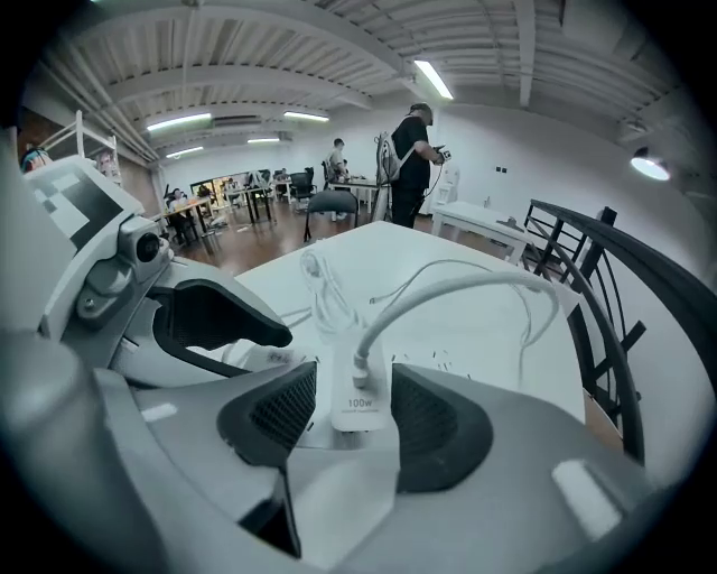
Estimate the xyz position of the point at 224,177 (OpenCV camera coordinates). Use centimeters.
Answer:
(-441.2, -349.4, 426.9)

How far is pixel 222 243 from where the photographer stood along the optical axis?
2753mm

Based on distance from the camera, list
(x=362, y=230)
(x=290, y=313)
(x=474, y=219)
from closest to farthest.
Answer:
(x=290, y=313)
(x=362, y=230)
(x=474, y=219)

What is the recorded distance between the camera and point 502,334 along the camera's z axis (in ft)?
0.640

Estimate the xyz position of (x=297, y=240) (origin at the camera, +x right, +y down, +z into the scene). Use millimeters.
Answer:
(-1006, -709, 2758)

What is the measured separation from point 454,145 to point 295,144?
5047mm

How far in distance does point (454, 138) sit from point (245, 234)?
454.3cm

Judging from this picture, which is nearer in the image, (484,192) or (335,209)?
(335,209)

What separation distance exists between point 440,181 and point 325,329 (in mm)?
3701

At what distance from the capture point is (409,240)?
0.466m

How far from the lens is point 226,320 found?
0.367 feet

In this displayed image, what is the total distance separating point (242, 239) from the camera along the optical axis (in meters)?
2.864

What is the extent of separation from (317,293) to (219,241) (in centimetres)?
385.2

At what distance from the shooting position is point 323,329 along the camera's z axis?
8.02 inches

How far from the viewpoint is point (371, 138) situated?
323.2 centimetres

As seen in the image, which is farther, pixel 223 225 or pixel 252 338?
pixel 223 225

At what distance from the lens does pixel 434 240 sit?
47.1cm
